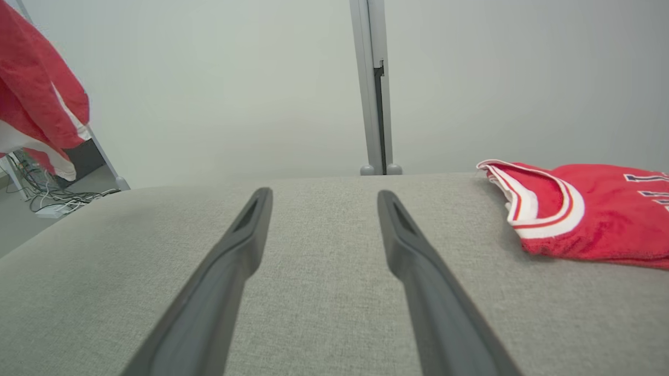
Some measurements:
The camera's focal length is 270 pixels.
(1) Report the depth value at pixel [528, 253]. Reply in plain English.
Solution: The camera is separated from pixel [528, 253] by 24.9 cm.
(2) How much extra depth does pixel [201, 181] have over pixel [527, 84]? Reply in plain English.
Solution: Behind pixel [527, 84], at a greater camera distance, sits pixel [201, 181], by 36.6 cm.
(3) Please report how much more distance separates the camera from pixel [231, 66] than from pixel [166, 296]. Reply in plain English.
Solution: The depth of pixel [231, 66] exceeds that of pixel [166, 296] by 40.6 cm.
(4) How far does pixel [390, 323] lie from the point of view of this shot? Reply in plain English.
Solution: As far as I can tell, pixel [390, 323] is 21.1 cm from the camera.
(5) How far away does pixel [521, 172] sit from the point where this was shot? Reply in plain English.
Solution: Pixel [521, 172] sits 32.9 cm from the camera.
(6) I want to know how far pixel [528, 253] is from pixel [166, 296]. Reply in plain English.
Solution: The distance from pixel [528, 253] to pixel [166, 296] is 36.0 cm.
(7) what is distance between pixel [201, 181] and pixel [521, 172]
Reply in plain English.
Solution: Straight-line distance, pixel [201, 181] to pixel [521, 172]: 90.6 cm.
